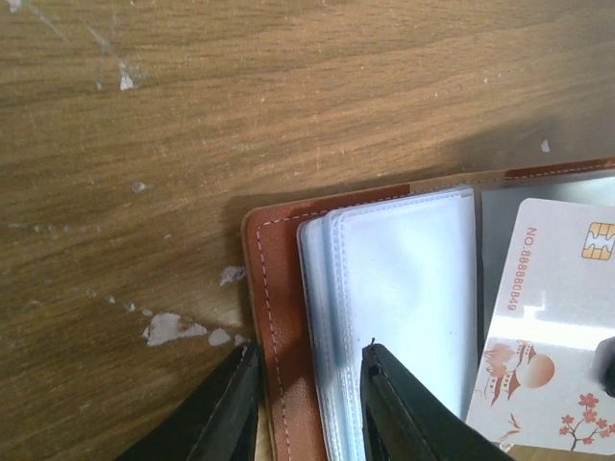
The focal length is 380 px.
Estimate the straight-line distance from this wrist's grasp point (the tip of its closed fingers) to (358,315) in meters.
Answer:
0.019

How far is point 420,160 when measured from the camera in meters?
0.125

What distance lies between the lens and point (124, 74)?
0.077 metres

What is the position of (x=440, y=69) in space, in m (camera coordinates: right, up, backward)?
(0.046, 0.056, -0.127)

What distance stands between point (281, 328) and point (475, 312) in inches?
2.82

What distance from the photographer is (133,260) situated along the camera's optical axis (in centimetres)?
8.1

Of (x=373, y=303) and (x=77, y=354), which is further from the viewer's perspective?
(x=373, y=303)

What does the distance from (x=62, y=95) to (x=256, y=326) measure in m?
0.064

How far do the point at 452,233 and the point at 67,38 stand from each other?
10.8cm

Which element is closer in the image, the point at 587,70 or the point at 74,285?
the point at 74,285

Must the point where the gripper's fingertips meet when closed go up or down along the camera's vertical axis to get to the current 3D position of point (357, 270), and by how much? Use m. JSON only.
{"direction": "up", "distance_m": 0.025}

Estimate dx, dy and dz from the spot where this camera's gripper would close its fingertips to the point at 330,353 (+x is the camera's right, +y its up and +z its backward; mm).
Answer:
(5, 4, -1)

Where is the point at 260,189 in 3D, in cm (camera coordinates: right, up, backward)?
(-1.1, 1.1, -9.5)

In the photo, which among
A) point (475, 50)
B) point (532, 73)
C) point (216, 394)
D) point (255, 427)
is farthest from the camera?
point (532, 73)

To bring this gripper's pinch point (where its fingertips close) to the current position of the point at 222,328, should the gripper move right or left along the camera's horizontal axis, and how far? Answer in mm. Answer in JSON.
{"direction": "left", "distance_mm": 21}

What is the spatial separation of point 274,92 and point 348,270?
0.159 ft

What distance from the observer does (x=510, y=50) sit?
0.147m

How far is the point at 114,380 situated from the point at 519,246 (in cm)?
11.3

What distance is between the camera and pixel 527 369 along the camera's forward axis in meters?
0.122

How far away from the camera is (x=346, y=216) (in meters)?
0.094

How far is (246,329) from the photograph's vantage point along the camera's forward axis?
0.097 metres

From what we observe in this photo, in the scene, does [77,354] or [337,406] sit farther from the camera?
[337,406]

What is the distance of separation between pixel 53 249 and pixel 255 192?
0.045m

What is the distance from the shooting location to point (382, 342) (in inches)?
4.13

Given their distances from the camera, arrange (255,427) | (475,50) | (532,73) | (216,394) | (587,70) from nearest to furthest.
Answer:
(216,394) → (255,427) → (475,50) → (532,73) → (587,70)

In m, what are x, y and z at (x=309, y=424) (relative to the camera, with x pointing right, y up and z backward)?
(0.001, -0.050, -0.099)

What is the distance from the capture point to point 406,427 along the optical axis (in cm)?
6.0
